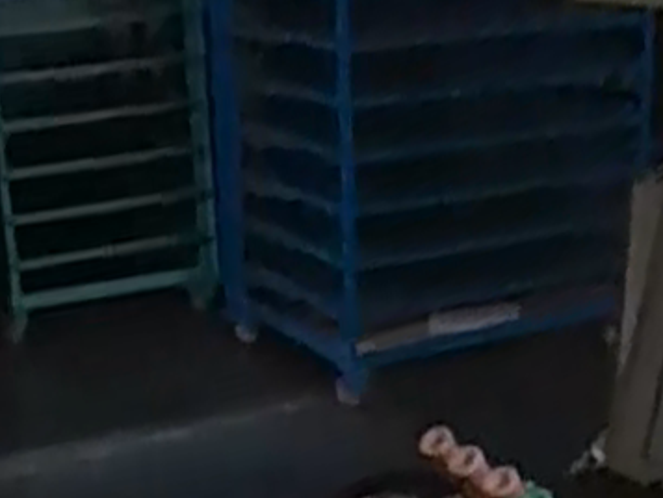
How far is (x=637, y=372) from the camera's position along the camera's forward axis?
2.888ft

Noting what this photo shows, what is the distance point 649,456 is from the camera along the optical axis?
0.865 meters

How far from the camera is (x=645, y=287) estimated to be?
870mm

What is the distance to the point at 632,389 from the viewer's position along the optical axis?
0.881 m

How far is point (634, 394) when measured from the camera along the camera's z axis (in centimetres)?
87.9

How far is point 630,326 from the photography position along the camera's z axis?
89.3 centimetres

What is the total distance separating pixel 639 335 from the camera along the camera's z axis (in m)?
0.878

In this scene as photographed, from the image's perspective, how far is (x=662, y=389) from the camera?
864 mm
